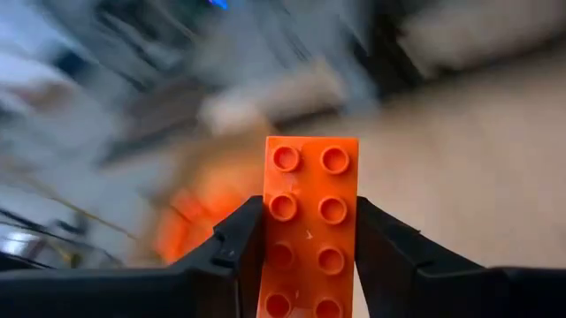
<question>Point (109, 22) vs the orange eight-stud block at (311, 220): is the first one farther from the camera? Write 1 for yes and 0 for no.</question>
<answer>1</answer>
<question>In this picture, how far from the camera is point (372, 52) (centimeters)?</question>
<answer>About 36.6 cm</answer>
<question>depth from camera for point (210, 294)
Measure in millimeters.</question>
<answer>About 42 mm</answer>
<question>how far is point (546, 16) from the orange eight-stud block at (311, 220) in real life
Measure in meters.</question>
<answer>About 0.433 m</answer>
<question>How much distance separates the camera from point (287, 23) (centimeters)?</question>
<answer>About 259.1 cm</answer>
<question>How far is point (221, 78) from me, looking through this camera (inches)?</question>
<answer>About 100.9 in</answer>
